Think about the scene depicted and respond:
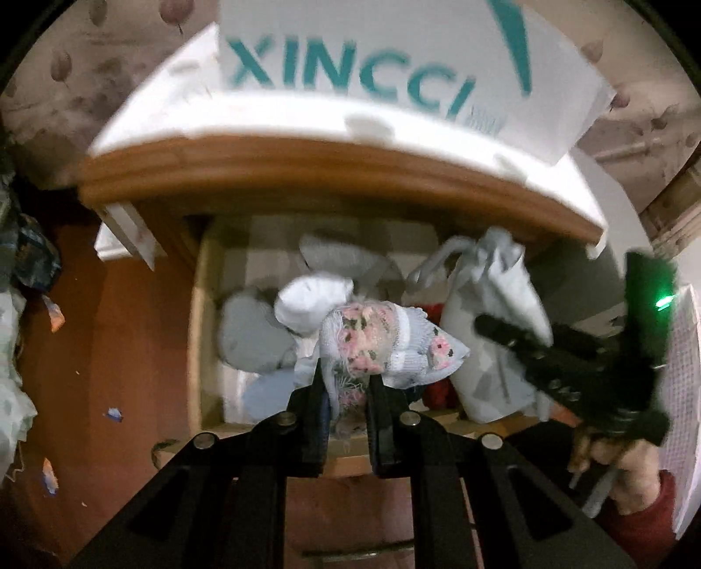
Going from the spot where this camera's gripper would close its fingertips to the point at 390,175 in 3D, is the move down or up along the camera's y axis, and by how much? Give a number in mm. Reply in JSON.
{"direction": "up", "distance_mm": 104}

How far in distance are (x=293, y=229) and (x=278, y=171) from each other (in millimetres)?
233

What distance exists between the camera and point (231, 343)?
0.262 metres

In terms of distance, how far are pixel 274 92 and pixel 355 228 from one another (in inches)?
9.92

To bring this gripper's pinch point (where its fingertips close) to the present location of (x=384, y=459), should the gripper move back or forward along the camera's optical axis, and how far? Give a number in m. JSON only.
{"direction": "back", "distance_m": 0.063}

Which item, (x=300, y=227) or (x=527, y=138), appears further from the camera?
(x=300, y=227)

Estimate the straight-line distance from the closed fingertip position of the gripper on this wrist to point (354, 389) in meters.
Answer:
0.021

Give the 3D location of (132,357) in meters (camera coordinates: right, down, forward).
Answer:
(-0.505, 0.140, 0.467)

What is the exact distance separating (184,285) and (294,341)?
16.74 inches

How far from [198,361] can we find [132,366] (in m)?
0.445

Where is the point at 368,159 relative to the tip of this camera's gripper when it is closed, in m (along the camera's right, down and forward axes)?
(0.011, -0.111, 0.004)

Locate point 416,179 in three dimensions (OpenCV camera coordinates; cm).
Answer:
(3.9, -6.9, 14.5)

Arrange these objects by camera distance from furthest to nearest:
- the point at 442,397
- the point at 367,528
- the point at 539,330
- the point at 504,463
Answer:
1. the point at 367,528
2. the point at 442,397
3. the point at 539,330
4. the point at 504,463

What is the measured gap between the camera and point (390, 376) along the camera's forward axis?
0.381ft

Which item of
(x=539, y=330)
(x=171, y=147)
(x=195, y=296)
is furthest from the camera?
(x=195, y=296)

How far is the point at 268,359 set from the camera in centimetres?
27.0

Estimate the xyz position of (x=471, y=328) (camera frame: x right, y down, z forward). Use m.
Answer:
(0.104, 0.026, 0.213)

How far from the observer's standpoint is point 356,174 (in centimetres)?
13.8

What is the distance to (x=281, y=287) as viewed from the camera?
329mm

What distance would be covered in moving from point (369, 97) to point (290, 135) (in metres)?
0.070

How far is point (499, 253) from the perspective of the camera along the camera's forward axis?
183 mm

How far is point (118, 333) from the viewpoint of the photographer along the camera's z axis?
47.5 cm

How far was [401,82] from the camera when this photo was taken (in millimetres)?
134

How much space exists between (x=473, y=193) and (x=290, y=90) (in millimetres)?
140

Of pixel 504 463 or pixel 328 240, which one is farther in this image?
pixel 328 240

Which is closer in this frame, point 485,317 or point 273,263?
point 485,317

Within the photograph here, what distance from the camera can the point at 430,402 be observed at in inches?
11.63
